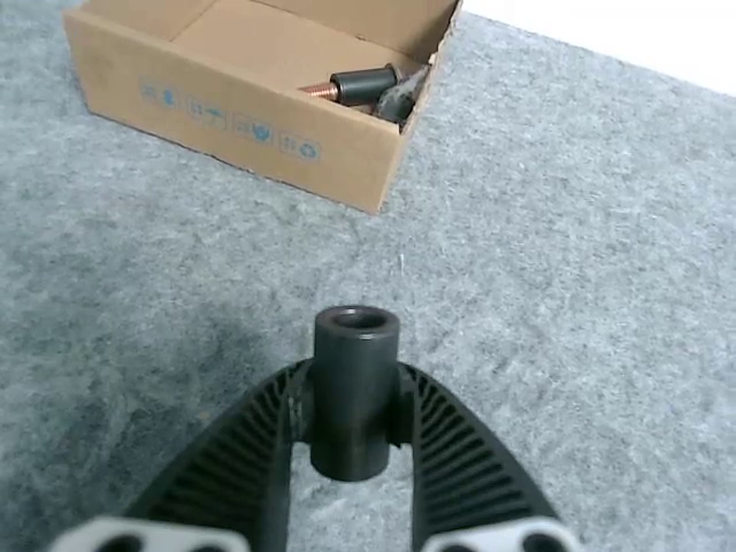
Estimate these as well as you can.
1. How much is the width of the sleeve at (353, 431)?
0.019 m
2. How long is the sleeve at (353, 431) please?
0.040 m
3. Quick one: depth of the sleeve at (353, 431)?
0.115 m
